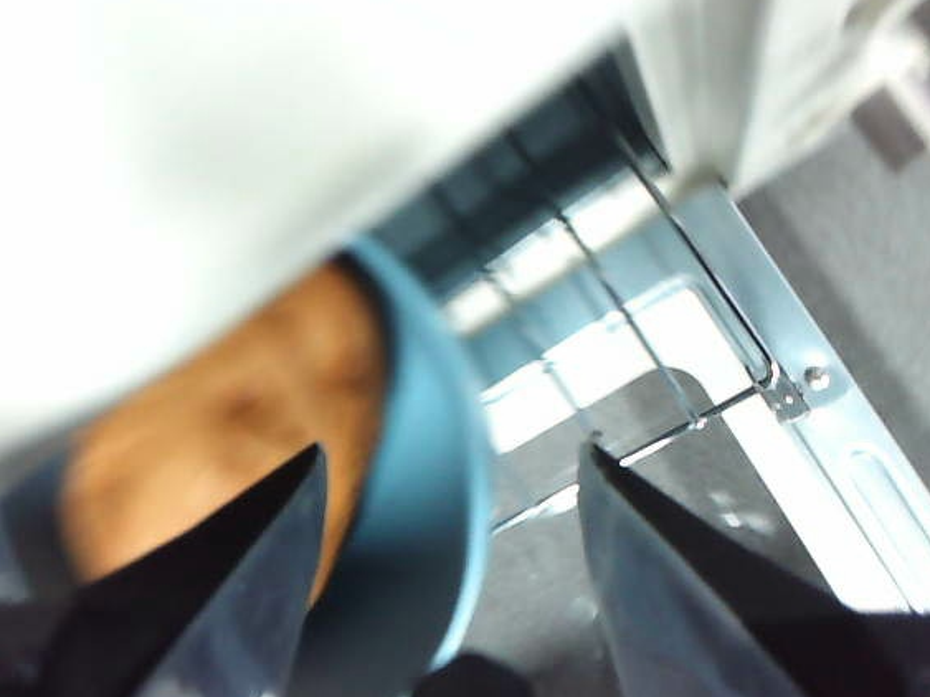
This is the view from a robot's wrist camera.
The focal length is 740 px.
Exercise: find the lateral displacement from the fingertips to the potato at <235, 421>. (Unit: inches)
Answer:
Left: 2.1 inches.
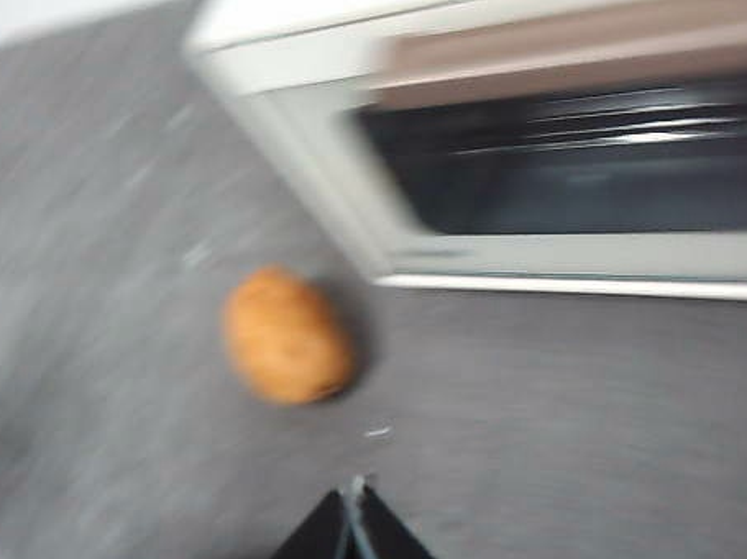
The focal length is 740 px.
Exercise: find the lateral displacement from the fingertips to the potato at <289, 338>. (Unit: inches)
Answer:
Left: 1.4 inches.
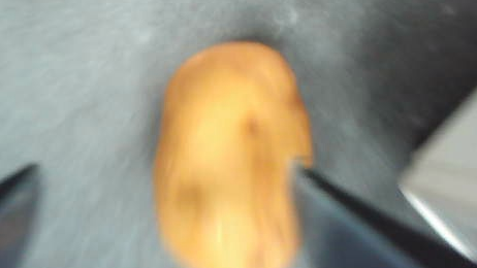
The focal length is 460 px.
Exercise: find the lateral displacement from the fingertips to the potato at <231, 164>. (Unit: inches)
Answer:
Right: 0.8 inches.
